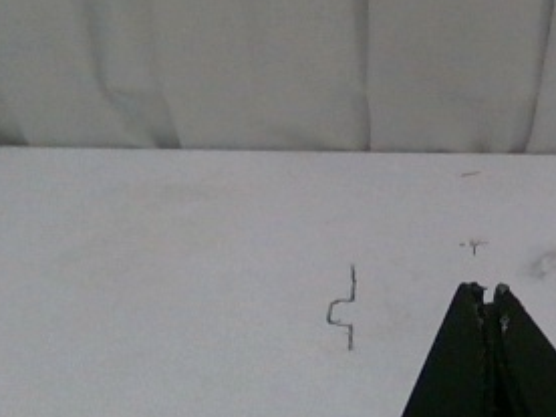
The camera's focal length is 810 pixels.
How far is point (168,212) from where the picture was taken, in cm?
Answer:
56.9 cm
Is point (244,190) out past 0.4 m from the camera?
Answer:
yes
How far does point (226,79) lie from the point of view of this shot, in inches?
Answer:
22.1 in
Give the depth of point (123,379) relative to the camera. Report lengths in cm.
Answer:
45.1 cm
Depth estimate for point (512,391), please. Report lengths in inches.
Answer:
3.1 in
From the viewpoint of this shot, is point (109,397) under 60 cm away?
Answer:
yes
